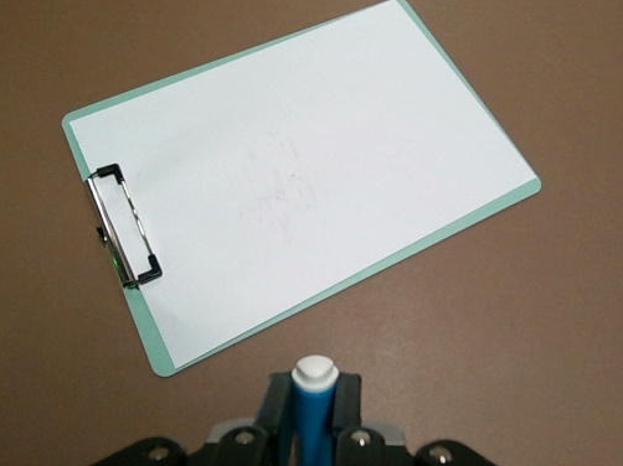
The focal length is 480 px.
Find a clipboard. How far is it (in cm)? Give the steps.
Position in the image: (287, 167)
Opposite edges: (108, 250), (463, 77)
Size in pixels = √((463 - 108)² + (250 - 77)²) = 395 px
Real size ≈ 30.9 cm
Depth = focal length · real size / size in pixels = 480 · 30.9 / 395 = 37.5 cm
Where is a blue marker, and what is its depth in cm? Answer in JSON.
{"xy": [314, 374], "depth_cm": 15.2}
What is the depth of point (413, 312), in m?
0.33
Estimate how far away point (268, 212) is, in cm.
34.8
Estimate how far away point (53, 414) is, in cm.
29.0
